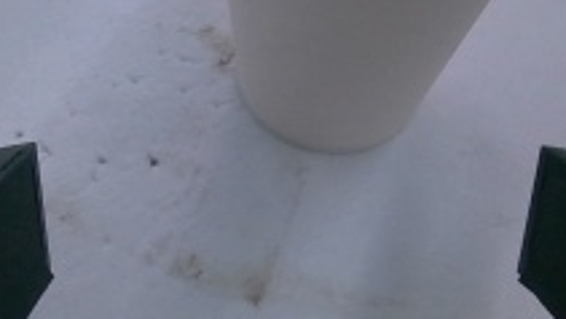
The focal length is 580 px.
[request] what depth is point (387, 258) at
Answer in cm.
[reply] 14.9 centimetres
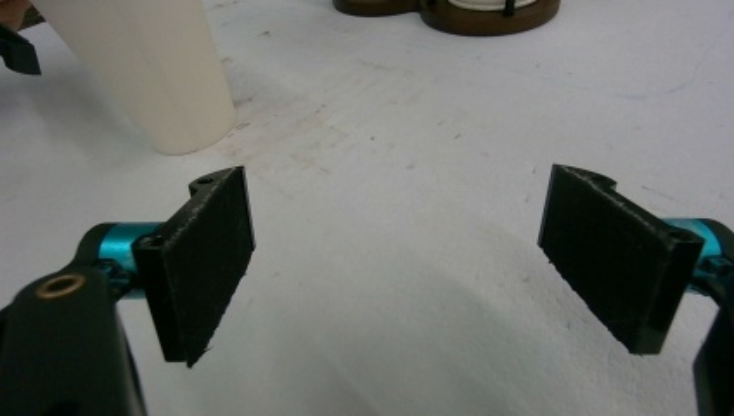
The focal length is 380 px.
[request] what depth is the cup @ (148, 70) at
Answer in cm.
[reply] 17.6 centimetres
